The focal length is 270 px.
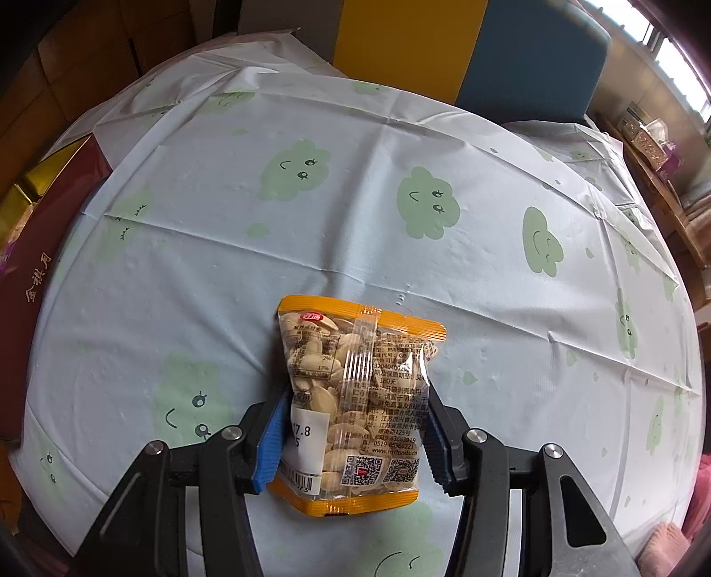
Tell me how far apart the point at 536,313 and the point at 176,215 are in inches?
9.49

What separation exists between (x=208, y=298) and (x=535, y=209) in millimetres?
249

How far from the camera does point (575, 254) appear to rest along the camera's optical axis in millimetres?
172

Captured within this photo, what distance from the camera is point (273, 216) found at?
0.151 meters

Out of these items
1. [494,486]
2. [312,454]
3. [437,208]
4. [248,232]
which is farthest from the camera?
[437,208]

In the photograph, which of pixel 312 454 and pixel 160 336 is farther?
pixel 160 336

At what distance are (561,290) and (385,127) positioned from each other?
0.193m

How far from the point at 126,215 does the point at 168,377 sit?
0.132 meters

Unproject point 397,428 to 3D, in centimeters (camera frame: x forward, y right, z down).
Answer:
(9.7, 1.7, 4.5)

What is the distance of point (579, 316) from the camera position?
15.0cm

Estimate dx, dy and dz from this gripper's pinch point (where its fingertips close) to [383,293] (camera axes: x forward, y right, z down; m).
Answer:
(0.011, 0.014, -0.045)

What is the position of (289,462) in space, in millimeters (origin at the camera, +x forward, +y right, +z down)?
(92, -25, 59)

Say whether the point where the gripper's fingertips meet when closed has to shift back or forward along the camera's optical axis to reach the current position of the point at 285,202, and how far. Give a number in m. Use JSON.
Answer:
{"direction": "forward", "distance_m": 0.026}

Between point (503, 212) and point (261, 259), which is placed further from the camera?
point (503, 212)

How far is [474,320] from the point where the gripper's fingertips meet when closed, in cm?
7.3

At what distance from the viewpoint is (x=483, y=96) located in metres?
0.511

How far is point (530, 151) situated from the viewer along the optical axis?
0.220 metres

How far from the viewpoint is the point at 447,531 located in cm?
9.6

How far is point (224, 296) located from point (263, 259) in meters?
0.029

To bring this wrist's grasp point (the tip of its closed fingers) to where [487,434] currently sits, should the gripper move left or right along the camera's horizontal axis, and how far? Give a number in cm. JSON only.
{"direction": "right", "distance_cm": 4.3}

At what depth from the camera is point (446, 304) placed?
14.2 cm

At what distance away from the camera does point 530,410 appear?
12.4 centimetres

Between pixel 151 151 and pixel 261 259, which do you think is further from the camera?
pixel 151 151

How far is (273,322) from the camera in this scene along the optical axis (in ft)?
0.420

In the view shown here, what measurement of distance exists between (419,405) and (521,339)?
0.086 meters

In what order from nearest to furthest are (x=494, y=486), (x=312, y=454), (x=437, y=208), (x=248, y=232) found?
(x=494, y=486) < (x=312, y=454) < (x=248, y=232) < (x=437, y=208)

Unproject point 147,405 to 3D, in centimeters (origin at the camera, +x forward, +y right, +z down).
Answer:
(10.4, -10.5, 4.8)
